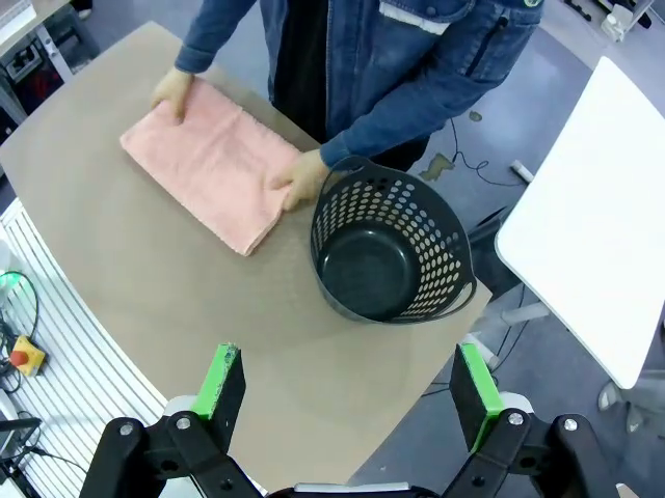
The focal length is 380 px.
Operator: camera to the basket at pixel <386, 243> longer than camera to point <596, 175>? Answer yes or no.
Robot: No
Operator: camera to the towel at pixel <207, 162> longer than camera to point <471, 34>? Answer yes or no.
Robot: Yes
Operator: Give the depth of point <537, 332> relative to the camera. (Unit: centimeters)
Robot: Approx. 173.0 centimeters
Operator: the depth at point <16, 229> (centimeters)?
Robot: Approx. 80.2 centimeters
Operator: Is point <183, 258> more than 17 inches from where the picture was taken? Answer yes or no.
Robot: Yes
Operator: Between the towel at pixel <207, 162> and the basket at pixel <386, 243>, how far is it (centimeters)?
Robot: Approx. 40.6 centimeters
